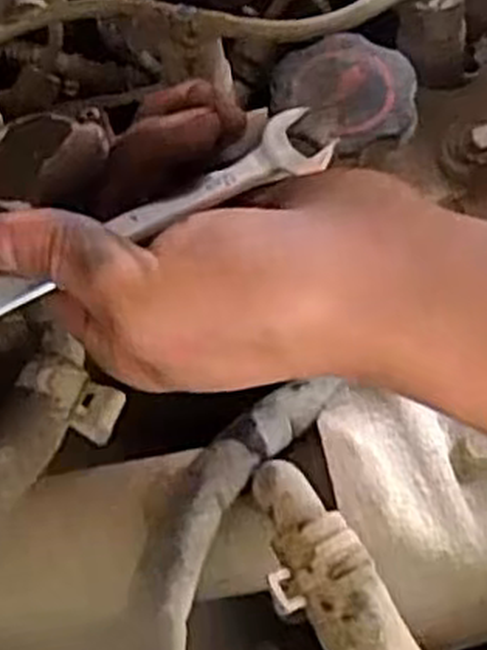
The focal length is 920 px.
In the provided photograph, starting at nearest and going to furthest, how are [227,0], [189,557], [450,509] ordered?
[189,557] < [450,509] < [227,0]

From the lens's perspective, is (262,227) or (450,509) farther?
(450,509)

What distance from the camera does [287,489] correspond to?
302mm

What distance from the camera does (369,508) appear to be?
0.318m

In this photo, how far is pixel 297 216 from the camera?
0.780 feet

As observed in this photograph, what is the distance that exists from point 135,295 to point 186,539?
10.1 centimetres

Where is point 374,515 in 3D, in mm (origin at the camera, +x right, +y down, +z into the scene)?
(44, 63, 318)

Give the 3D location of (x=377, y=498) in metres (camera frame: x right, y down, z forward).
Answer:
(0.045, 0.058, 0.320)

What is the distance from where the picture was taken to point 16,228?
256mm

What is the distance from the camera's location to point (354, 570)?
0.286m

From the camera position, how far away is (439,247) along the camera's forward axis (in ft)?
0.778

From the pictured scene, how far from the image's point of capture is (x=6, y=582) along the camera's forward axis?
33.2cm

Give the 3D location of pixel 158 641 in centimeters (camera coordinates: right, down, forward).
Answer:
(-2.5, 9.2, 28.2)

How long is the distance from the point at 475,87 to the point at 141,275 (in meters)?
0.213

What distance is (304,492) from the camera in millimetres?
301

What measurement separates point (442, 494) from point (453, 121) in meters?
0.148

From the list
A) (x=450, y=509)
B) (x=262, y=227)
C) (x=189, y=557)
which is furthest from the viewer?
(x=450, y=509)

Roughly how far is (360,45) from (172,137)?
0.425 ft

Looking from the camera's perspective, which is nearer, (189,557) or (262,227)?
(262,227)

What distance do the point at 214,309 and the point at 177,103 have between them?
2.79 inches

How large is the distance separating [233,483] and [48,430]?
0.065 metres

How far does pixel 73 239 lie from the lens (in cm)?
24.9
